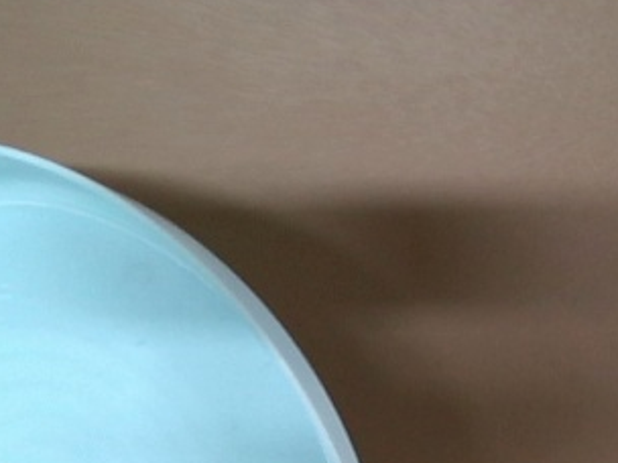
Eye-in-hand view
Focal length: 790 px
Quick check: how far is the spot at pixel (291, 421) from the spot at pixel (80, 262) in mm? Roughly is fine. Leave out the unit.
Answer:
60
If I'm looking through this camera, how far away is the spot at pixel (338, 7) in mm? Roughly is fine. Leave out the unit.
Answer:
200
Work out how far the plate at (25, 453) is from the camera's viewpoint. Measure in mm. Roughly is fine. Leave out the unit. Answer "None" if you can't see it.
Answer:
205
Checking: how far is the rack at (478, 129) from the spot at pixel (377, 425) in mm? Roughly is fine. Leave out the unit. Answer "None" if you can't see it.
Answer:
None
